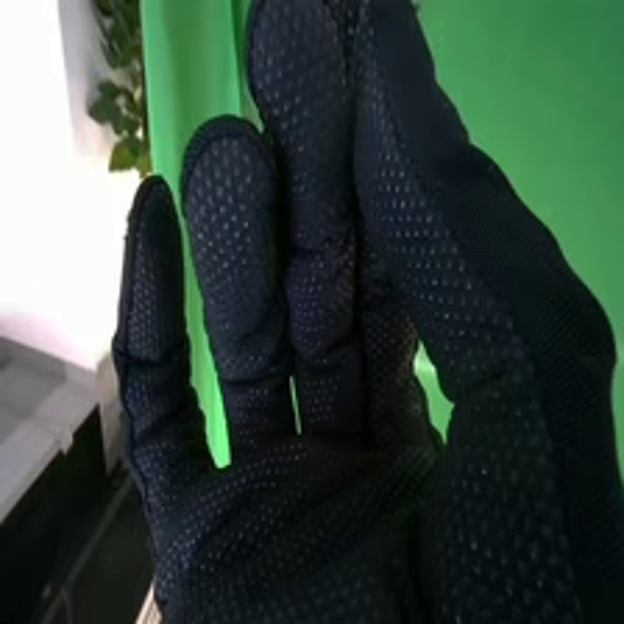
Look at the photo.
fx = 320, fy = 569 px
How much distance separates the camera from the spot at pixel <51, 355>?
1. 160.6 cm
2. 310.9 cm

2

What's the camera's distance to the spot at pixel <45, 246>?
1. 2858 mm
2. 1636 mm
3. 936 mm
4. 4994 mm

1

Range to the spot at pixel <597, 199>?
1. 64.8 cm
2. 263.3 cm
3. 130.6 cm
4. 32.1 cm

1

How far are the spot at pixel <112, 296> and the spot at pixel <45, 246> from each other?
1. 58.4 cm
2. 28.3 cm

1

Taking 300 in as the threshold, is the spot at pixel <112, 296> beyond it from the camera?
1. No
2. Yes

1

